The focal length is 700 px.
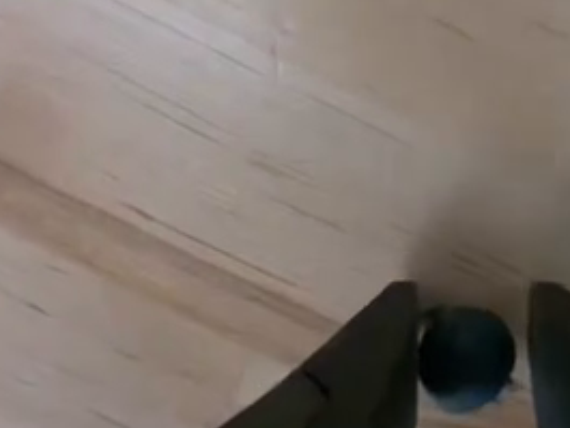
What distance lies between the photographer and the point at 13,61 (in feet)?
0.375

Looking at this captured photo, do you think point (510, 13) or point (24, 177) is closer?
point (510, 13)

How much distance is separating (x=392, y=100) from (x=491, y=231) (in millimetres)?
25

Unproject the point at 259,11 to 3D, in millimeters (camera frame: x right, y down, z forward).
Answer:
(-3, -30, 105)

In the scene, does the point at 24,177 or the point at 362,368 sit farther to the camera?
the point at 24,177

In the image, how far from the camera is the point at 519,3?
0.315ft

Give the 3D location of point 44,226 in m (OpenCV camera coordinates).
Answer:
(-0.036, 0.002, 0.117)

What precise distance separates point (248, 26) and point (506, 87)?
0.129 feet

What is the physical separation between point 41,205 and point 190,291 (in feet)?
0.087

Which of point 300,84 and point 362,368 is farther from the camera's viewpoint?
point 300,84

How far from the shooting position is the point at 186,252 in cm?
11.3

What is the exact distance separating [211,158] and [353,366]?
0.046 m

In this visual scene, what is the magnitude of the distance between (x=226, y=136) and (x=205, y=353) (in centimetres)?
3.4

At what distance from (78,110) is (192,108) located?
0.018 m

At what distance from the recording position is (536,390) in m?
0.094

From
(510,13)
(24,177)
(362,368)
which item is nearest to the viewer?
(362,368)

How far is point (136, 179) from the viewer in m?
0.113

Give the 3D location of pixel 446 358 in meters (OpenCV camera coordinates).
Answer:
(0.023, 0.020, 0.097)

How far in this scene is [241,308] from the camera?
4.42 inches

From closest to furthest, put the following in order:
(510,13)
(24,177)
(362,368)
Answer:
1. (362,368)
2. (510,13)
3. (24,177)

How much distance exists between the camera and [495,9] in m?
0.097

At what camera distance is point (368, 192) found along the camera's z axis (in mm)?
105

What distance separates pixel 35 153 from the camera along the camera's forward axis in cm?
11.6
